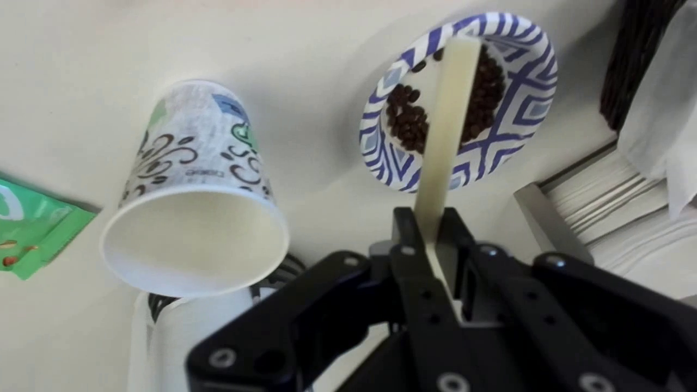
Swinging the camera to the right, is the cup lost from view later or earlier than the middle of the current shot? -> earlier
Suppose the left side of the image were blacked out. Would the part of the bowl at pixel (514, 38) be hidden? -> no
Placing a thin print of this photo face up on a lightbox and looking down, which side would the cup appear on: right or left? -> left
